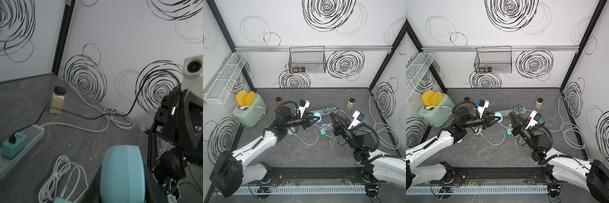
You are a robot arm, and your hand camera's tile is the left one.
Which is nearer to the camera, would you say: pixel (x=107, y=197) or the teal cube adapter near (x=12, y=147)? pixel (x=107, y=197)
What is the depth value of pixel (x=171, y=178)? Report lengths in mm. ~68 mm
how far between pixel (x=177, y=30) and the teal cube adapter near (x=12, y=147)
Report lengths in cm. ~72.0 cm
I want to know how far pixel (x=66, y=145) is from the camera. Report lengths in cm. ~43.0 cm
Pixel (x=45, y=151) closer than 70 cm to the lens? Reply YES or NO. YES
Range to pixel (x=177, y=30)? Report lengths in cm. ~48.5 cm
